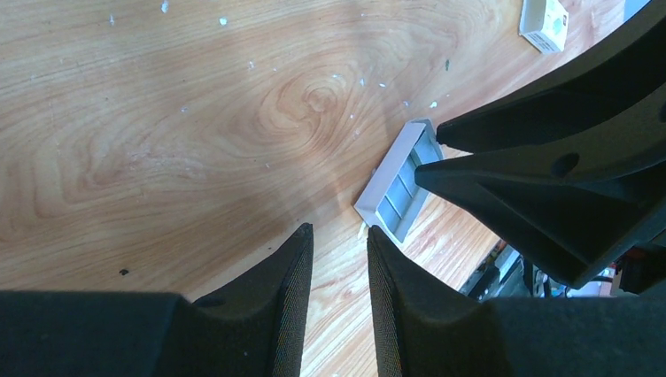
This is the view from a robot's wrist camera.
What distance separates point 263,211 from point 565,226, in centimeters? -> Roughly 11.0cm in a straight line.
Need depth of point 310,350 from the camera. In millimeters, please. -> About 173mm from the camera.
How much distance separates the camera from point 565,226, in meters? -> It's roughly 0.136m from the lens.
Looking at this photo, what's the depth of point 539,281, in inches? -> I'd say 14.9in.
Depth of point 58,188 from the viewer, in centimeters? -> That's 9.7cm.
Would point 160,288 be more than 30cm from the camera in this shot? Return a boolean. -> False
